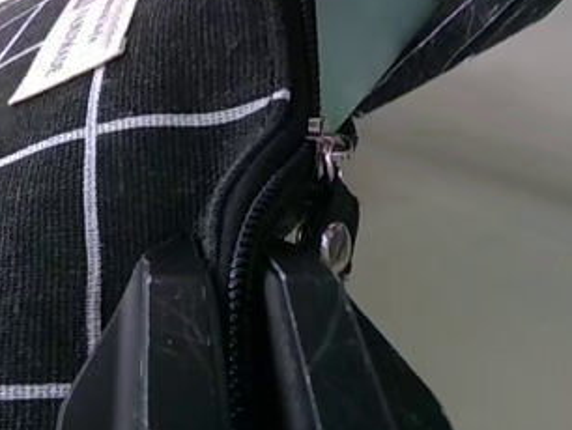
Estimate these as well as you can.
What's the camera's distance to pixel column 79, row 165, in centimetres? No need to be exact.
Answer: Looks like 12 centimetres.
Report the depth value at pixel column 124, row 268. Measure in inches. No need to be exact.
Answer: Roughly 4 inches.
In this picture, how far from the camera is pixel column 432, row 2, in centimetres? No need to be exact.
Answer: 16 centimetres.
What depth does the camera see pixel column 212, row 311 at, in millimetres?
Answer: The depth is 74 millimetres.
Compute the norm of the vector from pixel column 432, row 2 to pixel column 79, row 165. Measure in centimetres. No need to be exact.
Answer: Somewhere around 8 centimetres.
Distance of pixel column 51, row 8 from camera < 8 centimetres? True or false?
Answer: false
